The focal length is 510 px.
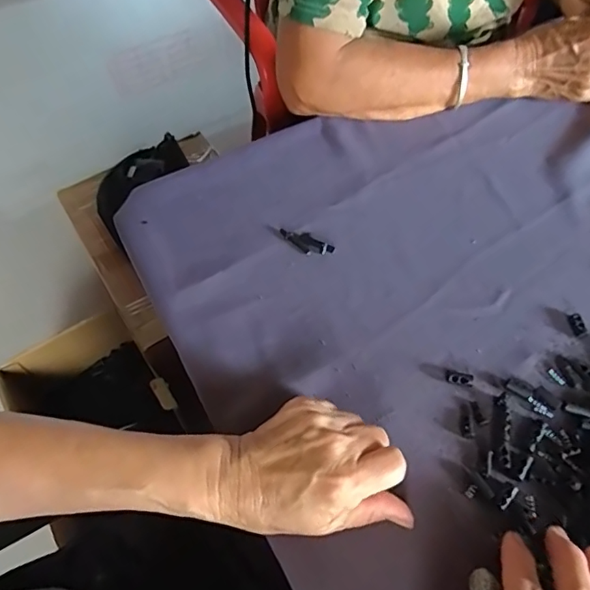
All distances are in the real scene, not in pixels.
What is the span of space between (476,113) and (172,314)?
15.00 inches

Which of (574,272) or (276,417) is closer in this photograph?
(276,417)

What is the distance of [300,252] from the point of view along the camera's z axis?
444 millimetres

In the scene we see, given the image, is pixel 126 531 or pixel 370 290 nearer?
pixel 370 290

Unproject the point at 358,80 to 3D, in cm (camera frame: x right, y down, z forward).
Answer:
(6.3, -21.3, 49.7)

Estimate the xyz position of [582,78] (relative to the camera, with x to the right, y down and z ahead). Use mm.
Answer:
(286, -216, 494)

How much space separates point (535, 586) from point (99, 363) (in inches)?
30.89

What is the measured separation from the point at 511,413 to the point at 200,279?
0.859 ft

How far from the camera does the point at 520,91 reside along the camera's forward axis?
1.705 feet

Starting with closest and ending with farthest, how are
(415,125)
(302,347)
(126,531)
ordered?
(302,347)
(126,531)
(415,125)

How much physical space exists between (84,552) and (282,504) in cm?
19.3

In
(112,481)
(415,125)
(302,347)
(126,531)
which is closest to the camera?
(112,481)

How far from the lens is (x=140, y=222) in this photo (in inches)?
18.42

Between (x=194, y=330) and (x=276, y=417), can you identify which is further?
(x=194, y=330)

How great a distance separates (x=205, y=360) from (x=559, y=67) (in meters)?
0.444

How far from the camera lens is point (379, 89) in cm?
50.2

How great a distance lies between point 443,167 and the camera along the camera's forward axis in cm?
49.5

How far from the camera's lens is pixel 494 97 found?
539 millimetres

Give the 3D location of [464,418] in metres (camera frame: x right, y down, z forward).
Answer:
(0.120, 0.087, 0.360)

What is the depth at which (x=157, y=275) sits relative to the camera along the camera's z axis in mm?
434

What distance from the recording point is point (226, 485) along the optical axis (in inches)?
12.17

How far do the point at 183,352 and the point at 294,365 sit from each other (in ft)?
0.280

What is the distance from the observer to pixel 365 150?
1.673ft
